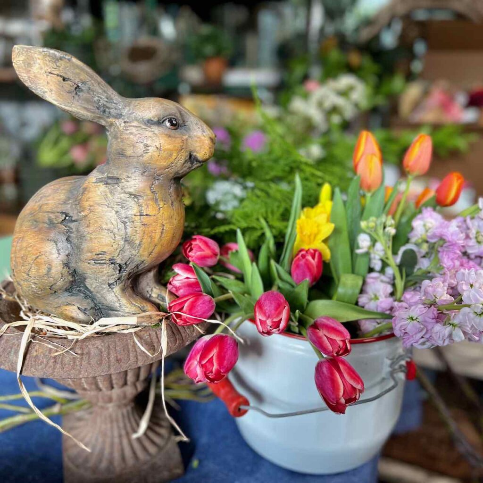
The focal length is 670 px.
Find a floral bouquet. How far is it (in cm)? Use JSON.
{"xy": [341, 274], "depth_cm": 77.4}
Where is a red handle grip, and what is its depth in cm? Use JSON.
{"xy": [229, 397], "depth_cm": 77.3}
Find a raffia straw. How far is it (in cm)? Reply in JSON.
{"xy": [24, 390], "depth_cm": 69.0}
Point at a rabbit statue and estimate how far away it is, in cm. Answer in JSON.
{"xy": [105, 204], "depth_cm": 67.8}
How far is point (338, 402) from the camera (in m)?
0.642
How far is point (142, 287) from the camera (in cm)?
75.6
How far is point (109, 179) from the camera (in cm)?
68.2
